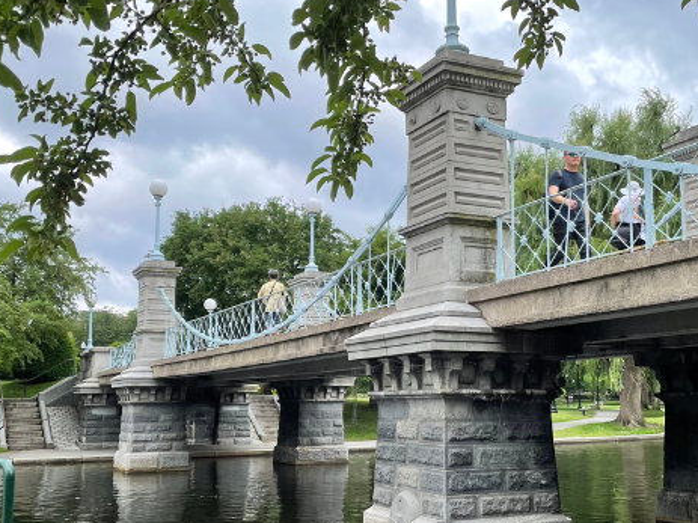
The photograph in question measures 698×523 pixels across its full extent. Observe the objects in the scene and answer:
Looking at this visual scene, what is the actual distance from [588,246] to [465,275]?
1532 millimetres

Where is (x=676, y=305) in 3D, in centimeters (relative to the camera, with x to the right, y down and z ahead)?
(266, 36, 676)

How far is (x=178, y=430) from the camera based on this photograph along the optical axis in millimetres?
22735

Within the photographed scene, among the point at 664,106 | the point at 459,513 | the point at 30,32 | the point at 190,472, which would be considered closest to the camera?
the point at 30,32

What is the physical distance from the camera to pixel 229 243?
39954 mm

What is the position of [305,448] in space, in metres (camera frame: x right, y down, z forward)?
(-1.17, 5.05, 22.80)

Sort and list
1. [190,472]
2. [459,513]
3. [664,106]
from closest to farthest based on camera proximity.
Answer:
[459,513]
[190,472]
[664,106]

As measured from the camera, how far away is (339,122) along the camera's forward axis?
4.81m

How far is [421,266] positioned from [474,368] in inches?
54.7

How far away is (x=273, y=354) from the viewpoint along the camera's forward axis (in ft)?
49.6

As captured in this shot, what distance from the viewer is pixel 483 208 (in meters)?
8.92

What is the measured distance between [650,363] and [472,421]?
13.4 feet

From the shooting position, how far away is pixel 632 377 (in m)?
31.1

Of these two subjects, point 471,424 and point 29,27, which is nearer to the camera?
point 29,27

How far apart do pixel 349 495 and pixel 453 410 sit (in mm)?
8477

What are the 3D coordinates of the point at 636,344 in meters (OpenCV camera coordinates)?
(3.52, 1.01, 10.15)

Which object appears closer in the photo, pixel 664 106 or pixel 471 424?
pixel 471 424

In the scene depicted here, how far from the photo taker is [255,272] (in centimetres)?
3943

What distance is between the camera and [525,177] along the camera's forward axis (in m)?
28.4

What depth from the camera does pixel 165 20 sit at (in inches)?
167

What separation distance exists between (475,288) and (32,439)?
23379 mm

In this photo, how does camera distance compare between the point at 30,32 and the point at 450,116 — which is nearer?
the point at 30,32

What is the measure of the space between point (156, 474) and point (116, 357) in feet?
26.6
